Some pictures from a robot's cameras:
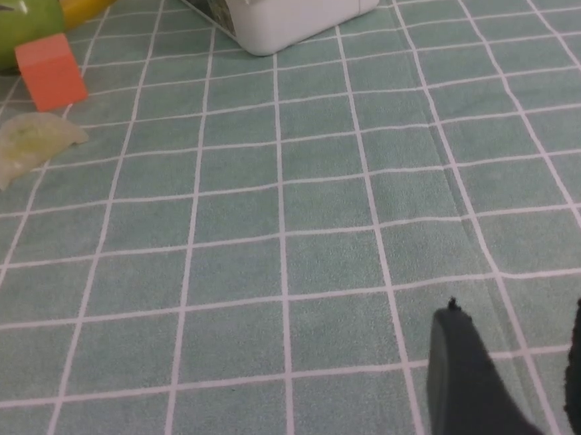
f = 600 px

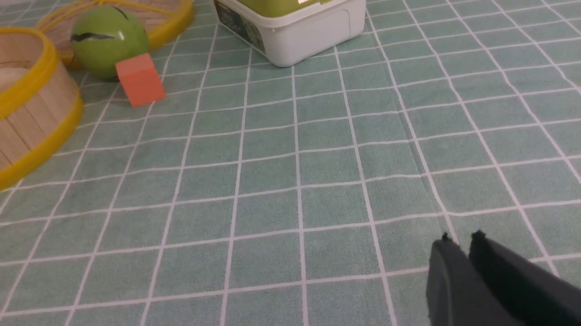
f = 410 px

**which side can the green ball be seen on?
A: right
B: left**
B

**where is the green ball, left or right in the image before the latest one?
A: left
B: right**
A

